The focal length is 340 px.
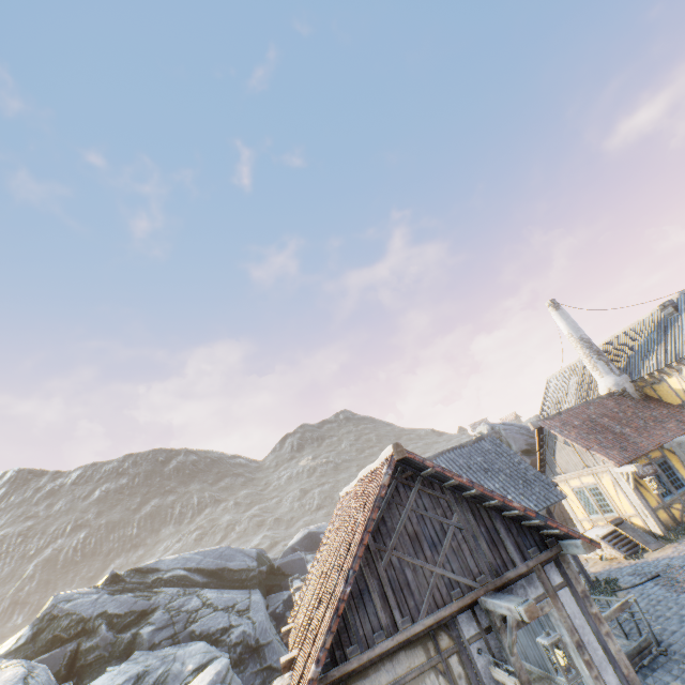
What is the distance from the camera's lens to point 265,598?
71.7ft

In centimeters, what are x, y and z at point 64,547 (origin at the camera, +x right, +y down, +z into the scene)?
(-5707, 4212, 7038)

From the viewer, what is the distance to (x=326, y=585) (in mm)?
7207

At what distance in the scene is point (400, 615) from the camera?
6.18 meters

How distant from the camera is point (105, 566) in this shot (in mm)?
67188

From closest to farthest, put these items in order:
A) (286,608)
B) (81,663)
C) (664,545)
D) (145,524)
(664,545), (81,663), (286,608), (145,524)

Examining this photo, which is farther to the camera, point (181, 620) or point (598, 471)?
point (181, 620)

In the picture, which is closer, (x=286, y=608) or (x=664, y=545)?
(x=664, y=545)

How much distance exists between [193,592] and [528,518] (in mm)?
20915

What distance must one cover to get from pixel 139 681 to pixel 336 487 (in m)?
68.5

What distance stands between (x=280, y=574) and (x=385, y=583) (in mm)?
21153

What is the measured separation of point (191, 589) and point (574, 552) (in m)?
21.5

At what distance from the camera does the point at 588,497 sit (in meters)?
16.2

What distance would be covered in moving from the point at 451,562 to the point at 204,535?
75.7 metres

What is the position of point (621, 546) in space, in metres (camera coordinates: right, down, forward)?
(11.14, 8.14, 13.68)

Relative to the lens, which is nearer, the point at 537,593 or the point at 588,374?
the point at 537,593

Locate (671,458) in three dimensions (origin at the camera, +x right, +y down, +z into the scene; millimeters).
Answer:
(14647, 5168, 15242)

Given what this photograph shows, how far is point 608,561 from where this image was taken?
13727 millimetres

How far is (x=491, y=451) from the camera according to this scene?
1493cm

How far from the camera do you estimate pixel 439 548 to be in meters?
6.82

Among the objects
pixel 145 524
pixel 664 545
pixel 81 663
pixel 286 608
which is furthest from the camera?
pixel 145 524

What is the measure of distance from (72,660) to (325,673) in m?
18.9

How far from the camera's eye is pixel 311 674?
16.9 ft
